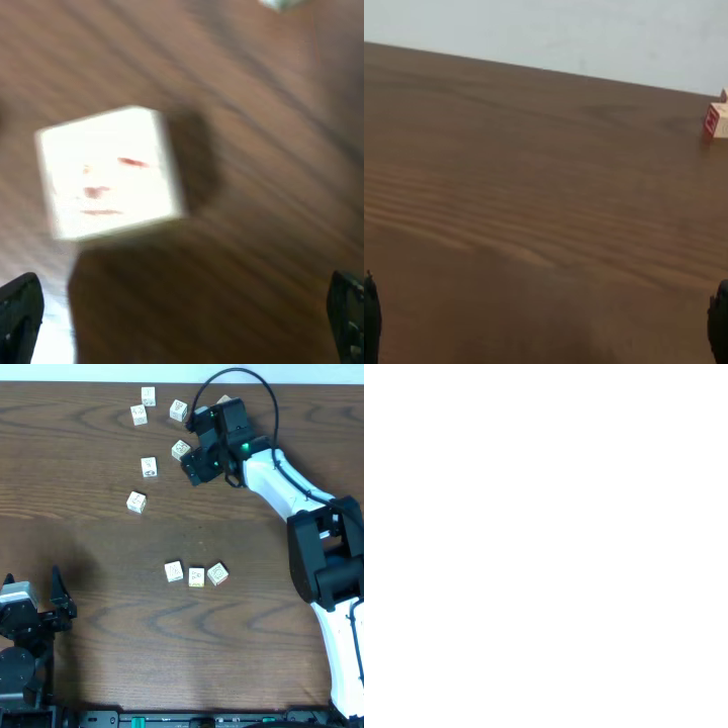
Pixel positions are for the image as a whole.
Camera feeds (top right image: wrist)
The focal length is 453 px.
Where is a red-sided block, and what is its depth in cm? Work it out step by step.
Position in the image: (720, 120)
Edges: (725, 103), (725, 138)
Span in the image = 138 - 103 = 35 px
Physical span ≈ 3.8 cm
Distance from the camera = focal length * physical span / span in the image = 453 * 3.8 / 35 = 49.2 cm
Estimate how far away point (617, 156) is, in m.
0.454
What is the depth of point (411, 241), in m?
0.332
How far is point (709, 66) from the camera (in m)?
0.575
